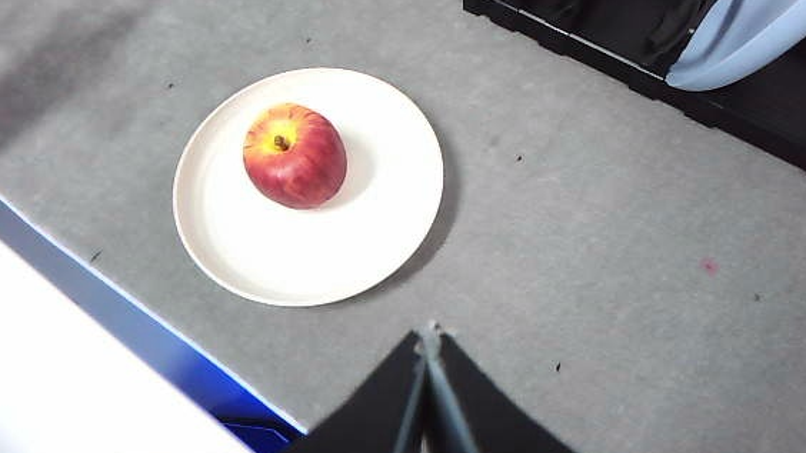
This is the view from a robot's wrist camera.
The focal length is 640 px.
Write the position of the apple relative to the camera as x, y, z, in cm, using the axes x right, y down, z forward. Answer: -9.4, -4.5, 43.6
